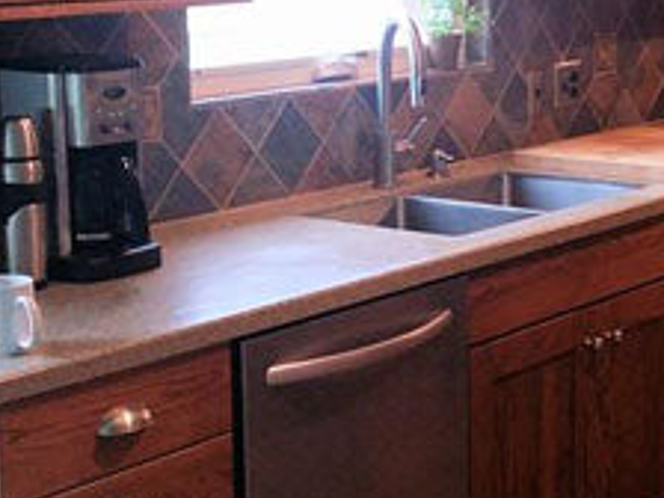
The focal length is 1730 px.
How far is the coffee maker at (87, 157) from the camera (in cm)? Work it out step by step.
Endpoints: (77, 61), (77, 282)
Real span: about 37.1 cm
Span in the image = 282 - 61 = 221 px
Distance = focal length * real span / span in the image = 1730 * 37.1 / 221 = 290.4 cm
